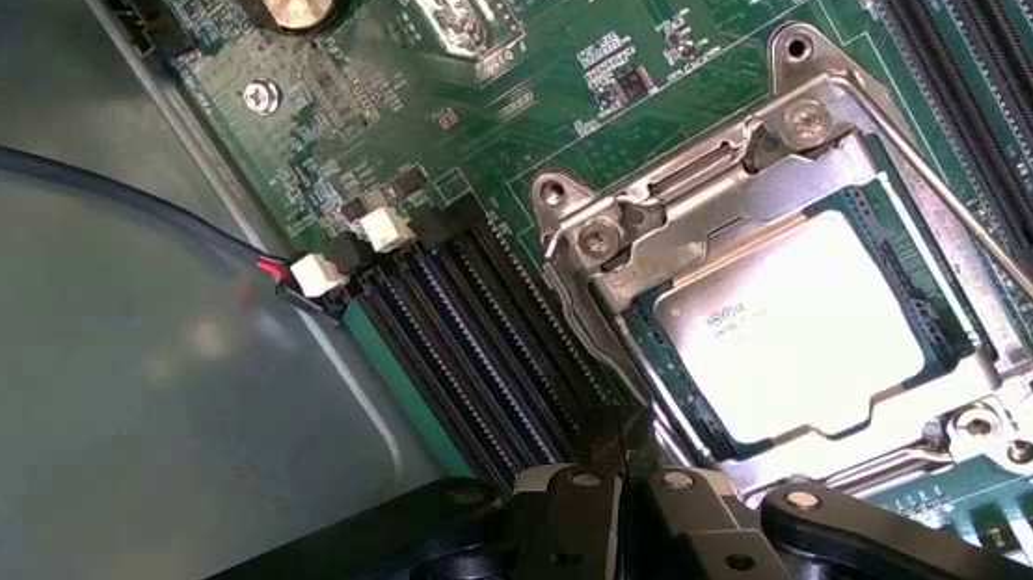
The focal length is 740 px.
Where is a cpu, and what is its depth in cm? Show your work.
Position in the image: (806, 328)
Endpoints: (700, 391), (888, 284)
Apparent size = sqrt((888 - 700)^2 + (391 - 284)^2) = 216 px
Actual size ≈ 4.3 cm
Depth = focal length * actual size / apparent size = 740 * 4.3 / 216 = 14.7 cm
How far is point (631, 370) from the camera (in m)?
0.162
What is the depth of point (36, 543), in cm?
10.2
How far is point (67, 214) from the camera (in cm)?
13.2
